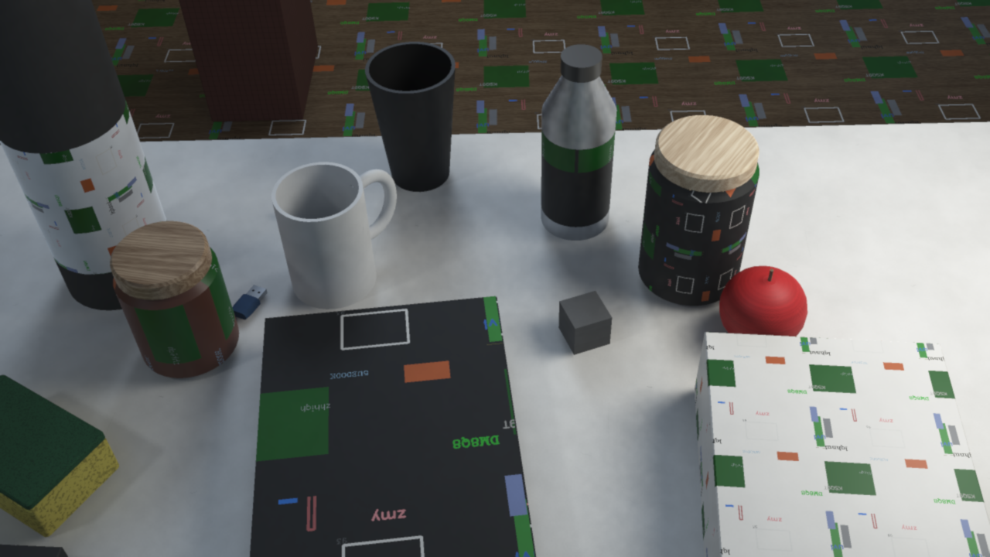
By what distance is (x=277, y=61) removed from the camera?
1.949m

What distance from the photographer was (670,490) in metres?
0.677

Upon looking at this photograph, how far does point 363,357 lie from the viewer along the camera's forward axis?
720mm

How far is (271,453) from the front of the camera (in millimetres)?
665

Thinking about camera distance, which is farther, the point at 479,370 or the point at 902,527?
the point at 479,370

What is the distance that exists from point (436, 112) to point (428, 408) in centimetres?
26.1

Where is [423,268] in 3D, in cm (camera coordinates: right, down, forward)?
(-5.7, -0.8, 82.6)

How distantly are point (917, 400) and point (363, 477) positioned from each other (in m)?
0.350

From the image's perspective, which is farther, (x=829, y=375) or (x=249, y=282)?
(x=249, y=282)

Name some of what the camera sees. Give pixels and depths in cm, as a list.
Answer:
- sponge (47, 459): 65.9 cm
- cup (414, 112): 82.0 cm

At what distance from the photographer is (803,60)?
84.66 inches

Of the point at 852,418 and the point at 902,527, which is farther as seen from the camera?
the point at 852,418

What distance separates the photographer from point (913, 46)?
7.139 ft

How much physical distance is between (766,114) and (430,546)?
1.594m

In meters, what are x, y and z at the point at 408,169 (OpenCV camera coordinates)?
(-0.073, -0.092, 0.871)

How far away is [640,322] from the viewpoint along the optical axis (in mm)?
780

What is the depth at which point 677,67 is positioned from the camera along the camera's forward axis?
214.4cm

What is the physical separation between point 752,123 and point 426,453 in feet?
4.948
